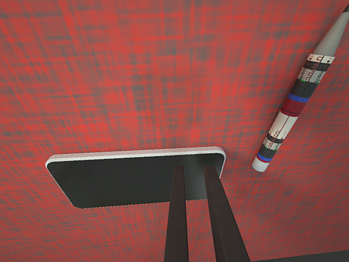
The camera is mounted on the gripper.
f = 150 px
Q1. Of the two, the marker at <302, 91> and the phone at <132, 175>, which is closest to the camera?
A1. That would be the marker.

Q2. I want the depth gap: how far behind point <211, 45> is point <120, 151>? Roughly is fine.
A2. Close to 4cm.

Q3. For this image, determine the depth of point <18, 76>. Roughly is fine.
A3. About 9cm.

